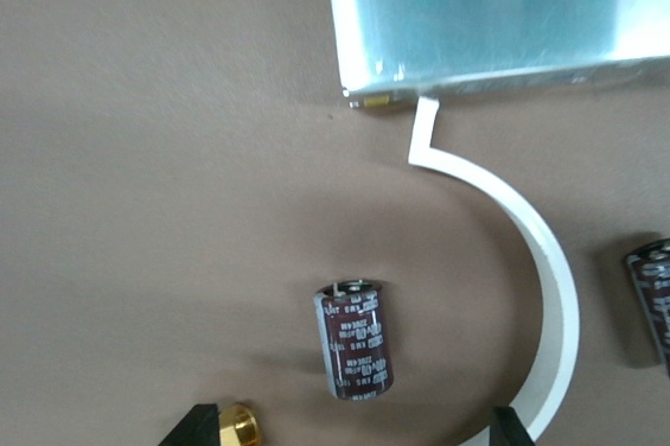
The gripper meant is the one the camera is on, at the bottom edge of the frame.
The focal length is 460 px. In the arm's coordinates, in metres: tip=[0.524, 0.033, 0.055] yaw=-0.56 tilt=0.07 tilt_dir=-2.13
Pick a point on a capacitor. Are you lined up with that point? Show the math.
Capacitor: at (355, 338)
Where the gripper would land: (359, 391)
Error right in the picture ≈ -0.002 m
Error up in the picture ≈ 0.024 m
Picture right, in the arm's axes = (cos(yaw), sin(yaw)) = (cos(-0.56), sin(-0.56)) = (0.847, -0.531)
Picture up, in the arm's axes = (-sin(yaw), cos(yaw)) = (0.531, 0.847)
Move = error right · picture right + error up · picture up = -0.002 · (0.847, -0.531) + 0.024 · (0.531, 0.847) = (0.011, 0.021) m
New position = tip + move = (0.524, 0.033) + (0.011, 0.021) = (0.535, 0.054) m
Distance to move = √(0.011² + 0.021²) = 0.024 m
Lined up (within 0.02 m)? 0.024 ≥ 0.02, so no
